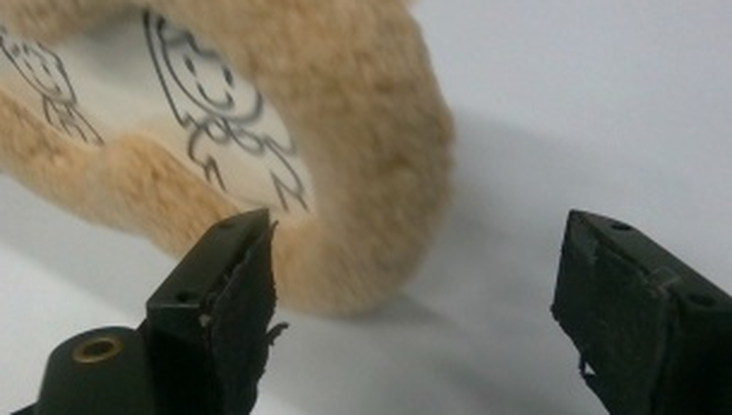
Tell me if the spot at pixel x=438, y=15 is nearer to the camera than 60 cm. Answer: yes
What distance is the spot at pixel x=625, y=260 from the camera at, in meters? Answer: 0.081 m
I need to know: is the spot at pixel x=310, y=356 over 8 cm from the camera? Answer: yes
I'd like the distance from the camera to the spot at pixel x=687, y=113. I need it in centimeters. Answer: 19.1 cm
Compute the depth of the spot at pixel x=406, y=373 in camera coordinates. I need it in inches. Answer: 6.3 in
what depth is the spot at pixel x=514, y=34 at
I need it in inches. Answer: 8.9 in
